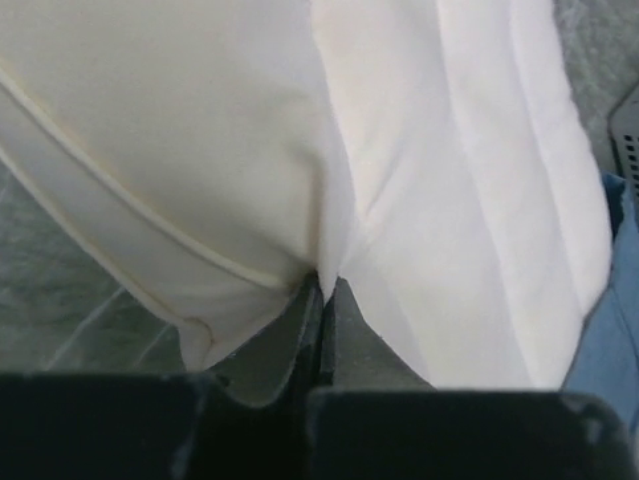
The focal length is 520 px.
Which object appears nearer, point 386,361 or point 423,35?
point 386,361

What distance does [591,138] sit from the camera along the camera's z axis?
0.440 metres

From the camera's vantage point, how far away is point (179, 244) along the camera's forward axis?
0.485ft

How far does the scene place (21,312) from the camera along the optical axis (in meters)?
0.216

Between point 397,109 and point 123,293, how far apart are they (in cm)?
14.4

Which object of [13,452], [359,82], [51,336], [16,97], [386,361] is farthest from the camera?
[51,336]

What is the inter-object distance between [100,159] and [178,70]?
0.034 m

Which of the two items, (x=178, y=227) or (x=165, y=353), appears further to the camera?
(x=165, y=353)

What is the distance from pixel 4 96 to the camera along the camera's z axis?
0.140 m

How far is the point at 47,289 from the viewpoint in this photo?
22.0 cm

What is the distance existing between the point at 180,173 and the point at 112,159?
18 mm

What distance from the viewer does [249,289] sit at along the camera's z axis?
152mm

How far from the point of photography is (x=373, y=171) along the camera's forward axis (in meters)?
0.193

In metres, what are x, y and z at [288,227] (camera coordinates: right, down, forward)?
(-0.009, -0.004, 0.150)

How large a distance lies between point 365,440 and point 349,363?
2.14 inches

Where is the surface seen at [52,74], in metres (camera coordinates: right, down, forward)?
(-0.071, -0.044, 0.140)

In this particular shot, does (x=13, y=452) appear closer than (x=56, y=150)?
Yes

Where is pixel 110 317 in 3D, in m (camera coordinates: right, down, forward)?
(-0.092, 0.034, 0.236)

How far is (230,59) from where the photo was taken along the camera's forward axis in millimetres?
155

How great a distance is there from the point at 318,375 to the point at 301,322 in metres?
0.024

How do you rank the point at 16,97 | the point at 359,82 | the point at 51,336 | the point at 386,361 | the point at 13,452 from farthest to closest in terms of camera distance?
the point at 51,336 > the point at 359,82 > the point at 16,97 > the point at 386,361 > the point at 13,452

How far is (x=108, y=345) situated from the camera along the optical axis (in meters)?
0.237
